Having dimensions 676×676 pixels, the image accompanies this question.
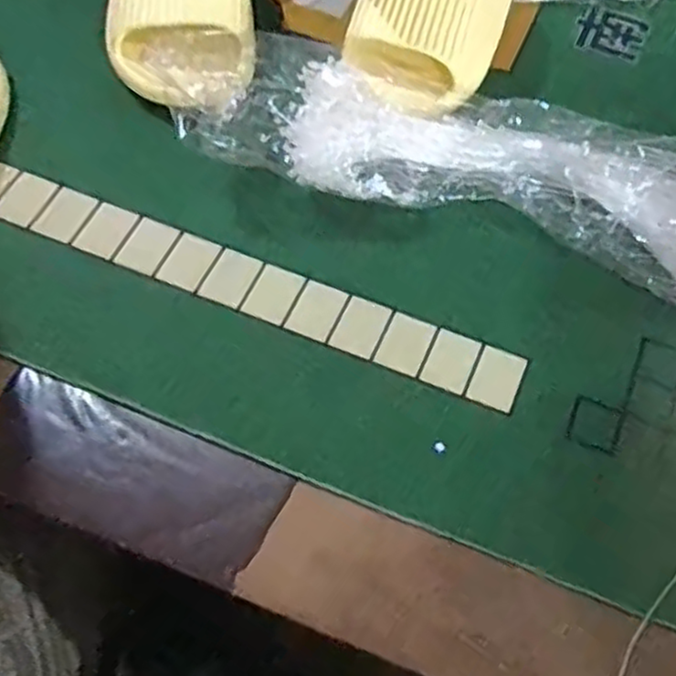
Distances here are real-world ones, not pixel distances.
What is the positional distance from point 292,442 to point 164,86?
0.823 ft

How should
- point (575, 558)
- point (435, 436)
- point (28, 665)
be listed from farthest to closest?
point (28, 665) → point (435, 436) → point (575, 558)

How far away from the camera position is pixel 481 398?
1.449 ft

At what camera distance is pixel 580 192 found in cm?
47.7

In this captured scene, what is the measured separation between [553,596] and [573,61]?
1.399ft

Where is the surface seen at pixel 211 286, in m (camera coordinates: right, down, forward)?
(-0.081, -0.033, 0.494)

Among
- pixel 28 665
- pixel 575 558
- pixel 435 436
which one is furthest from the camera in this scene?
pixel 28 665

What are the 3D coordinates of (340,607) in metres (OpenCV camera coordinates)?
(0.002, 0.151, 0.400)

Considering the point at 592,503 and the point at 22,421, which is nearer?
the point at 592,503

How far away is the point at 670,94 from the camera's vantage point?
1.835ft

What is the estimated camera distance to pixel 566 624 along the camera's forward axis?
0.377 metres

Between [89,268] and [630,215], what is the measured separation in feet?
1.177

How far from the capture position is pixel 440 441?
1.408ft

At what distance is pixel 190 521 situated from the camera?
0.423 meters

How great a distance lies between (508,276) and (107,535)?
1.006ft

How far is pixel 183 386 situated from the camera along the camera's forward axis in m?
0.460

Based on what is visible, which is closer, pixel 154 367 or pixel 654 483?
pixel 654 483

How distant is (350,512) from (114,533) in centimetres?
13.3

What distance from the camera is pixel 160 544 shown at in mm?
420

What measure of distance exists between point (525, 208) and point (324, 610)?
0.961 feet

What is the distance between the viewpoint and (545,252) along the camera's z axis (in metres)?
0.493

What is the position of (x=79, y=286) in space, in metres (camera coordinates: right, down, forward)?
(-0.165, -0.032, 0.499)

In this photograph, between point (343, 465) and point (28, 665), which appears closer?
point (343, 465)
